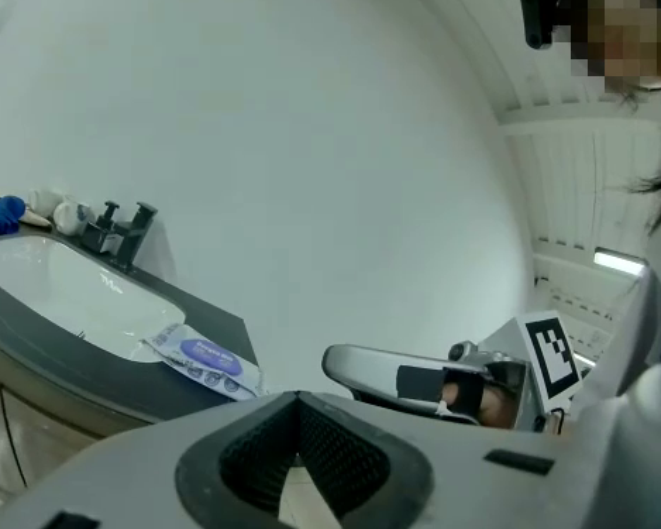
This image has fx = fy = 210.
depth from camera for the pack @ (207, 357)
About 29.0cm from the camera.

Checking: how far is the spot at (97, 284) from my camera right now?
32.8cm, roughly.

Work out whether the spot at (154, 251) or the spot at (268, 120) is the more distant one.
The spot at (268, 120) is farther.

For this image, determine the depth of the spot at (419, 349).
Roughly 122.2cm.

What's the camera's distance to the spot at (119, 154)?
Looks like 38.2cm.

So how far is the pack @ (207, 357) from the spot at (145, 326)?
~26.5cm

